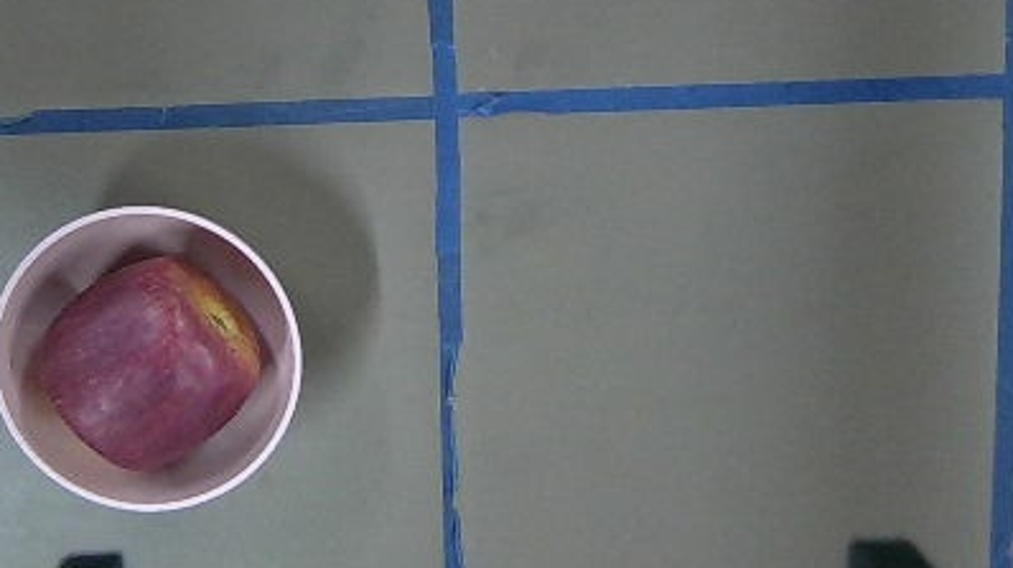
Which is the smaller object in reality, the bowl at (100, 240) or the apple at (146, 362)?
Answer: apple
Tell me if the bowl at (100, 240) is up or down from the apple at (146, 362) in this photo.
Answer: up
